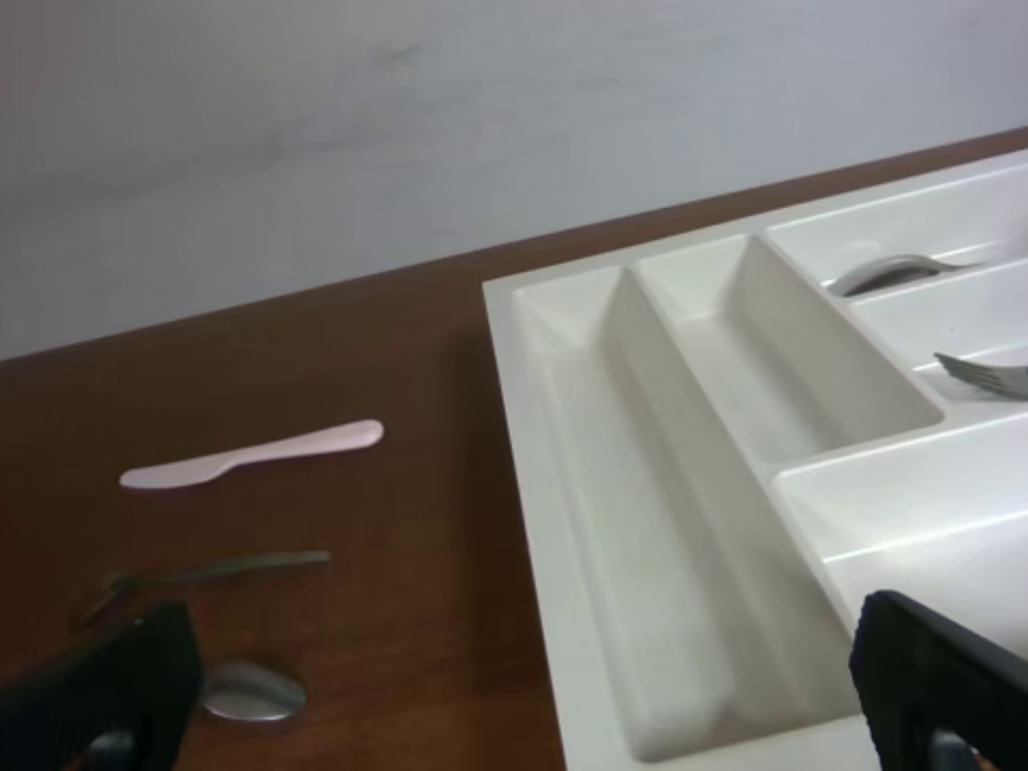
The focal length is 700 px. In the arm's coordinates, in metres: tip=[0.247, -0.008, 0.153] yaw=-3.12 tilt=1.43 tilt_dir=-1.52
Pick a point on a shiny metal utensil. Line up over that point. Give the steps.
Shiny metal utensil: at (1026, 382)
Going straight down, the gripper lands: below the picture
Offset right in the picture ≈ 0.219 m
Offset up in the picture ≈ 0.220 m
Picture right, in the arm's axes = (cos(yaw), sin(yaw)) = (cos(-3.12), sin(-3.12)) = (-1.000, -0.022)
Picture up, in the arm's axes = (-sin(yaw), cos(yaw)) = (0.022, -1.000)
Move = offset right × picture right + offset up × picture up = 0.219 × (-1.000, -0.022) + 0.220 × (0.022, -1.000) = (-0.214, -0.225) m
Target = tip + move = (0.247, -0.008) + (-0.214, -0.225) = (0.033, -0.233) m
Distance to move = √((-0.214)² + (-0.225)²) = 0.311 m
Lined up before the move (within 0.02 m)? 0.311 ≥ 0.02, so no
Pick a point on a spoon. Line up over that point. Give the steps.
Spoon: at (251, 694)
Going straight down, the gripper lands: below the picture
Offset right in the picture ≈ -0.145 m
Offset up in the picture ≈ 0.100 m
Picture right, in the arm's axes = (cos(yaw), sin(yaw)) = (cos(-3.12), sin(-3.12)) = (-1.000, -0.022)
Picture up, in the arm's axes = (-sin(yaw), cos(yaw)) = (0.022, -1.000)
Move = offset right × picture right + offset up × picture up = -0.145 × (-1.000, -0.022) + 0.100 × (0.022, -1.000) = (0.147, -0.097) m
Target = tip + move = (0.247, -0.008) + (0.147, -0.097) = (0.394, -0.105) m
Distance to move = √(0.147² + (-0.097)²) = 0.176 m
Lined up before the move (within 0.02 m)? 0.176 ≥ 0.02, so no
